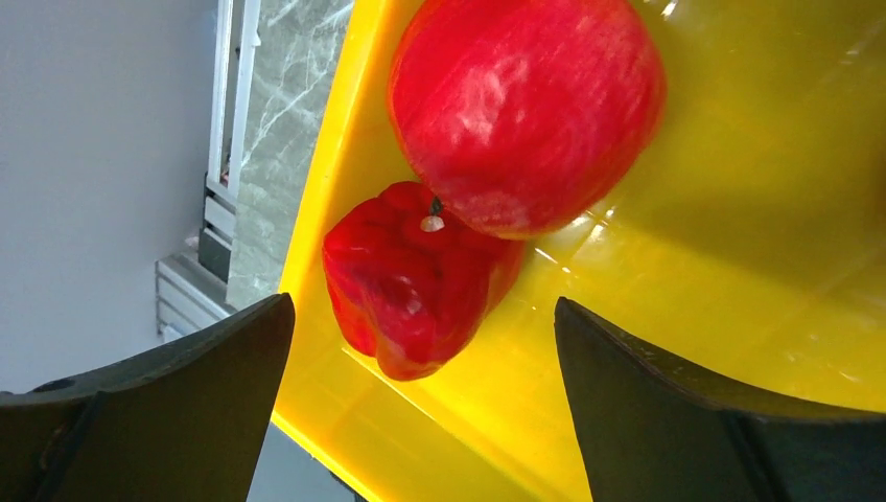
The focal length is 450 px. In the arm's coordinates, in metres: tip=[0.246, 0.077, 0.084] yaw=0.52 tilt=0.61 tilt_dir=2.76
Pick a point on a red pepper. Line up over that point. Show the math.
Red pepper: pixel (419, 277)
Spot straight below the gripper: (430, 299)
Gap right in the image: about -0.005 m
Gap up in the image: about 0.007 m
Image right, in the arm's axes = (cos(yaw), sin(yaw)) = (cos(0.52), sin(0.52)) = (0.868, 0.497)
Image up, in the arm's axes = (-sin(yaw), cos(yaw)) = (-0.497, 0.868)
Move = gap right * image right + gap up * image up = -0.005 * (0.868, 0.497) + 0.007 * (-0.497, 0.868) = (-0.008, 0.004) m
Goal = tip + move = (0.246, 0.077) + (-0.008, 0.004) = (0.238, 0.081) m
Length of the move = sqrt((-0.008)^2 + 0.004^2) = 0.009 m
Lined up to begin with (within 0.02 m)? 0.009 < 0.02, so yes
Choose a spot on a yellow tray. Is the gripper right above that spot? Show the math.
Yellow tray: pixel (724, 258)
Spot straight below the gripper: (430, 299)
Gap right in the image: about 0.093 m
Gap up in the image: about 0.007 m
Image right, in the arm's axes = (cos(yaw), sin(yaw)) = (cos(0.52), sin(0.52)) = (0.868, 0.497)
Image up, in the arm's axes = (-sin(yaw), cos(yaw)) = (-0.497, 0.868)
Move = gap right * image right + gap up * image up = 0.093 * (0.868, 0.497) + 0.007 * (-0.497, 0.868) = (0.077, 0.052) m
Goal = tip + move = (0.246, 0.077) + (0.077, 0.052) = (0.323, 0.129) m
Length of the move = sqrt(0.077^2 + 0.052^2) = 0.093 m
Lined up (within 0.02 m)? 0.093 >= 0.02, so no
